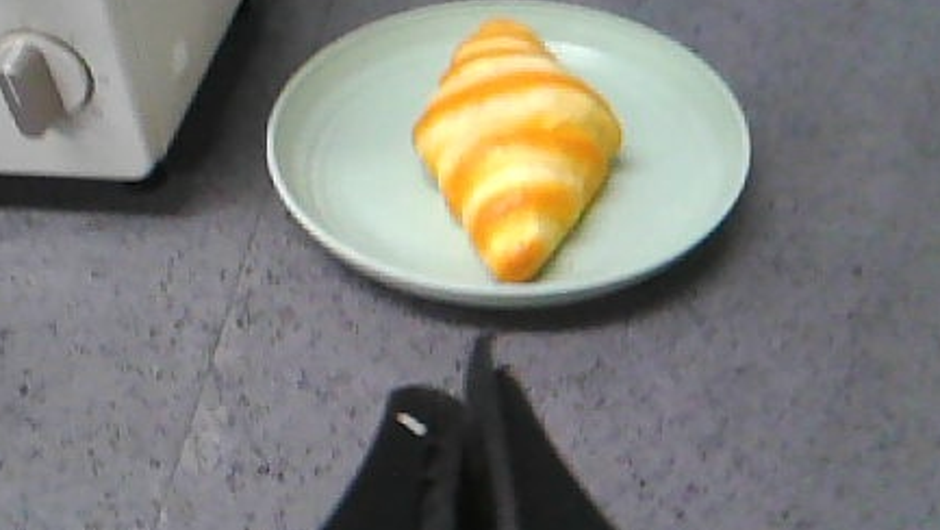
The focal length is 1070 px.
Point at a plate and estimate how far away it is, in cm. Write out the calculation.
Position in the image: (350, 177)
Edges: (268, 154), (747, 154)
Span in pixels = 747 - 268 = 479 px
Actual span: about 19.2 cm
Depth = focal length * actual span / span in pixels = 1070 * 19.2 / 479 = 42.9 cm
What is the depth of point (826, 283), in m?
0.407
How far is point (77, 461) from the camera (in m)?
0.354
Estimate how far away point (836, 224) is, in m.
0.431
